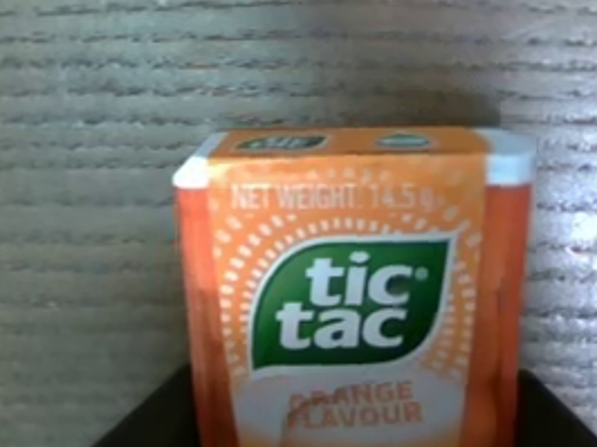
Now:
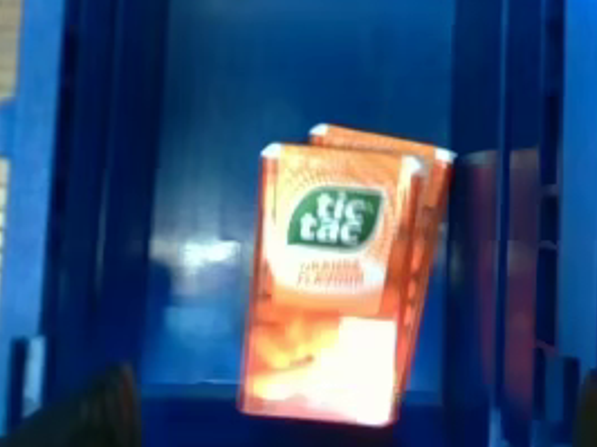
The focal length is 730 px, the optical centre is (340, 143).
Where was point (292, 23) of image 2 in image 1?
out of view
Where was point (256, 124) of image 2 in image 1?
out of view
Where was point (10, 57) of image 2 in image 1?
out of view
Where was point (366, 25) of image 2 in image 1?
out of view
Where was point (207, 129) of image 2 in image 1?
out of view
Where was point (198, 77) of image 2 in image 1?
out of view
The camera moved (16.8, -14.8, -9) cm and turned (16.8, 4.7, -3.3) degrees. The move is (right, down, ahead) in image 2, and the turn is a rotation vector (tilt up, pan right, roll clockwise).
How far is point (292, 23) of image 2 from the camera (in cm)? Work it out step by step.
Same point in image 1: out of view, so can't triangulate
Depth ≈ 19.9 cm
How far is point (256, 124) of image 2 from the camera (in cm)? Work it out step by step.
Same point in image 1: out of view, so can't triangulate
Depth ≈ 19.6 cm
